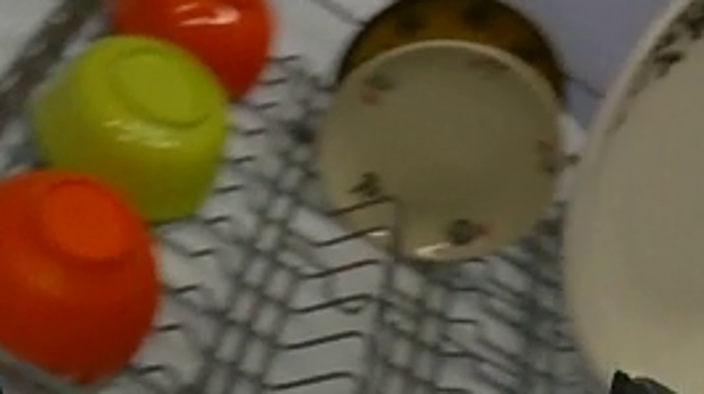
If you pull the orange bowl near (46, 271) toward the centre of the photo, on which side of it are you, left or right?
=> Right.
A puck slides from the orange bowl near (46, 271) horizontally toward the right border of the image. Will it go over the image's central vertical line?
=> Yes.
